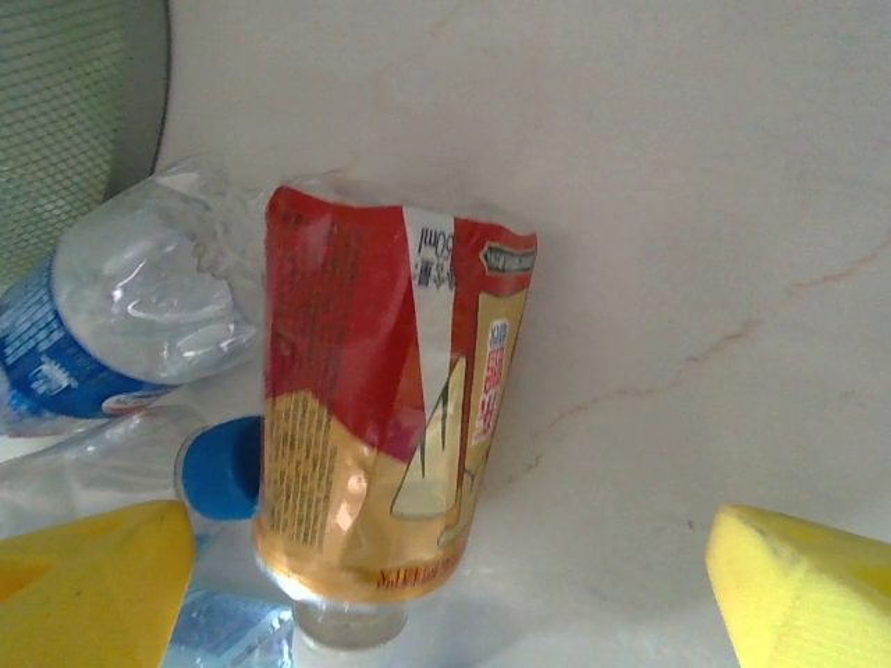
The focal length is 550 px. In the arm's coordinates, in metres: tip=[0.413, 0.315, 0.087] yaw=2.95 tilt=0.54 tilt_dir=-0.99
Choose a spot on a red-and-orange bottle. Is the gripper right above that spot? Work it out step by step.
Red-and-orange bottle: at (389, 404)
Going straight down, the gripper lands at: (542, 432)
Error right in the image ≈ -0.019 m
Error up in the image ≈ 0.018 m
Image right, in the arm's axes = (cos(yaw), sin(yaw)) = (cos(2.95), sin(2.95)) = (-0.982, 0.190)
Image up, in the arm's axes = (-sin(yaw), cos(yaw)) = (-0.190, -0.982)
Move = error right × image right + error up × image up = -0.019 × (-0.982, 0.190) + 0.018 × (-0.190, -0.982) = (0.015, -0.021) m
Target = tip + move = (0.413, 0.315) + (0.015, -0.021) = (0.428, 0.294) m
Distance to move = √(0.015² + (-0.021)²) = 0.026 m
Lined up (within 0.02 m)? 0.026 ≥ 0.02, so no
